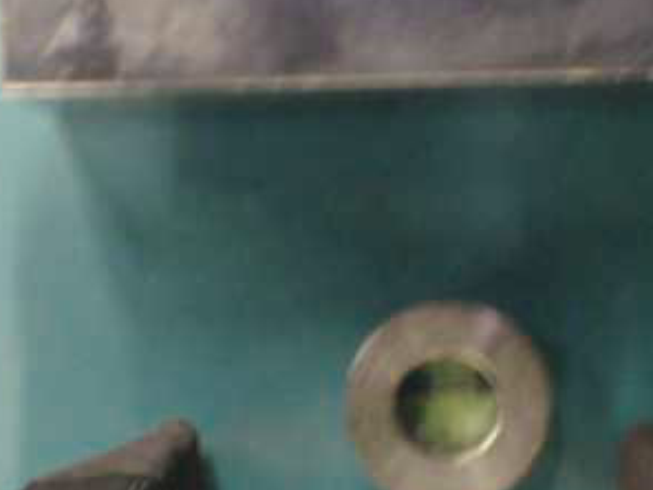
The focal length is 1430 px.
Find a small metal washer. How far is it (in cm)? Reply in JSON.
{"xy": [435, 484], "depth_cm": 16.1}
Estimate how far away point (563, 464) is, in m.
0.166
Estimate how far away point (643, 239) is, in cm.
16.3
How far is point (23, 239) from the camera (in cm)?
16.2
